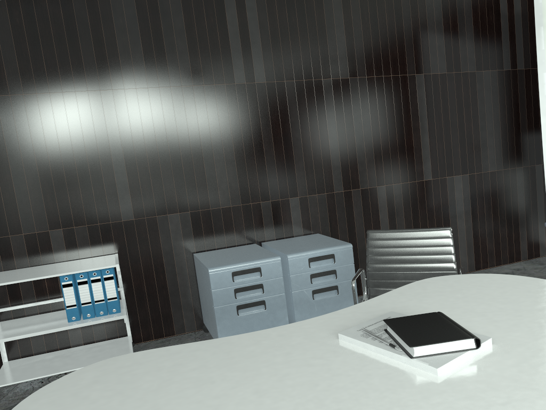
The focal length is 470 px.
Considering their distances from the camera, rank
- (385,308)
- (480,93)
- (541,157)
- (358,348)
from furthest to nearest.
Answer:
(541,157) > (480,93) > (385,308) > (358,348)

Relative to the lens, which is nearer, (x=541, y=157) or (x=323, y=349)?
(x=323, y=349)

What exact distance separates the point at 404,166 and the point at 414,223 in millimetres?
493

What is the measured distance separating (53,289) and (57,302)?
10 centimetres

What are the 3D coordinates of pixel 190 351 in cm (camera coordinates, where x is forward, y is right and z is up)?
(126, -22, -39)

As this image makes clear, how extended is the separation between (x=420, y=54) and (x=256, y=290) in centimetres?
241

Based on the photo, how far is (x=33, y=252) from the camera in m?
3.07

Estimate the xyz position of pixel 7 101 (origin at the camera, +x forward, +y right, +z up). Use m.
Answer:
(2.96, -1.66, 0.65)

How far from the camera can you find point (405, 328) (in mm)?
1148

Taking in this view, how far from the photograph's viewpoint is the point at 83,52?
10.1 ft

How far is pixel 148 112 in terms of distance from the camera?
3.24 metres

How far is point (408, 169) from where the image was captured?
3939 mm

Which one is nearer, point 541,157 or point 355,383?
point 355,383

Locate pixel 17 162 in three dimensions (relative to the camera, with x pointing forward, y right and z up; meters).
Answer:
(3.00, -1.62, 0.27)

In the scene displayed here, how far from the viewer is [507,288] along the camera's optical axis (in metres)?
1.50

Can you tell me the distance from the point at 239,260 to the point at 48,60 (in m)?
1.77

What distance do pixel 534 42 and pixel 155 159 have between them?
11.6 feet

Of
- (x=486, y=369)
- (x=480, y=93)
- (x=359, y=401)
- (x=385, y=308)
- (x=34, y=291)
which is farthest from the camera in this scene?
(x=480, y=93)

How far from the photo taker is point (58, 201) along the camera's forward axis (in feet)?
10.1

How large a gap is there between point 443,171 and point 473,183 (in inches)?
13.3

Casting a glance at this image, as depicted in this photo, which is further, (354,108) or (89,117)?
(354,108)

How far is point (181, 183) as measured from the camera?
3339 millimetres

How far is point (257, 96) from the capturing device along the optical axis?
3.48 m
